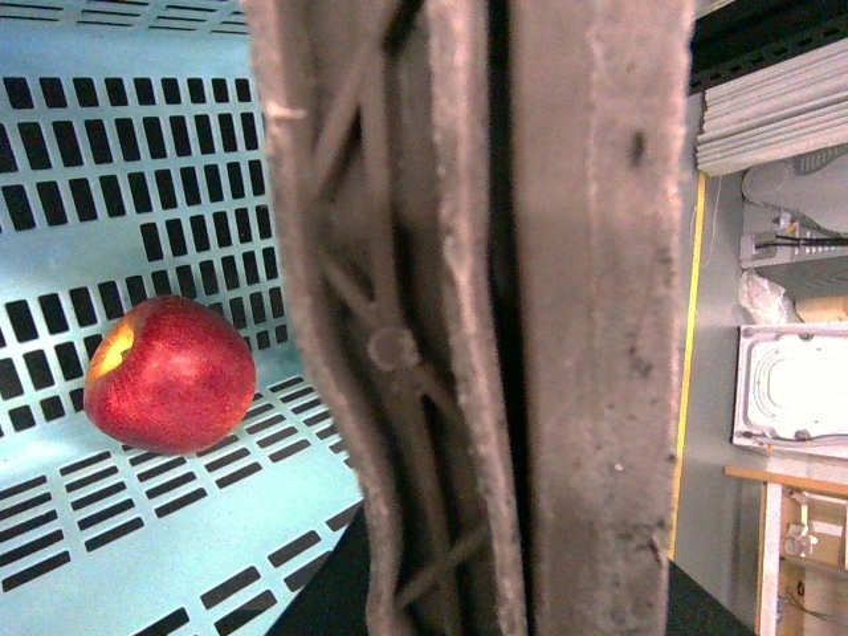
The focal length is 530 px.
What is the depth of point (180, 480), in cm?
24.9
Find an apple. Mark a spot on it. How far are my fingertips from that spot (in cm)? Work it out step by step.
Where the fingertips would meet: at (469, 435), depth ~ 10.2 cm
Apple: at (170, 375), depth ~ 23.7 cm
Ahead = object depth - fingertip depth = 23.7 - 10.2 = 13.5 cm
Right of the fingertips ~ -12.3 cm
Down from the fingertips ~ 0.2 cm
Distance = sqrt(ahead**2 + right**2 + down**2) = sqrt(13.5**2 + (-12.3)**2 + 0.2**2) = 18.3 cm
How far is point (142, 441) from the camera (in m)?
0.248
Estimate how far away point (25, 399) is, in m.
0.250
